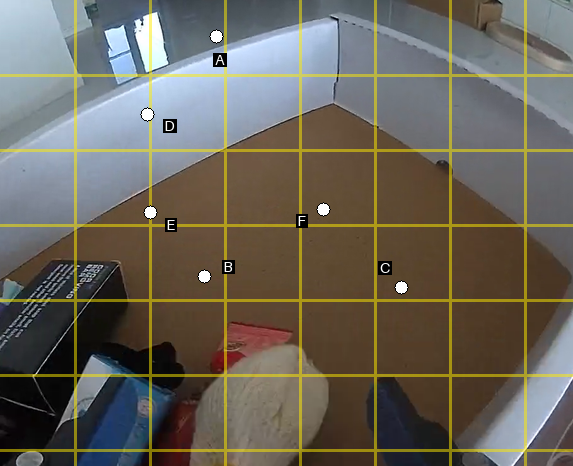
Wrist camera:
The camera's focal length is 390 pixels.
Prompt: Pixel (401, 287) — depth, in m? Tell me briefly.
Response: Estimated at 0.23 metres.

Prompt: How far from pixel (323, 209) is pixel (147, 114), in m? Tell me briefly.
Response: Around 0.14 metres.

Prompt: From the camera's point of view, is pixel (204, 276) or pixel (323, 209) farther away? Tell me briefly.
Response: The more distant is pixel (323, 209).

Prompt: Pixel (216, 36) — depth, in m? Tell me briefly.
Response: It's roughly 1.92 metres from the lens.

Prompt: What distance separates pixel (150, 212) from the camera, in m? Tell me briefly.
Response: I'd say 0.28 metres.

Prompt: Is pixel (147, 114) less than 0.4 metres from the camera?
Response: yes

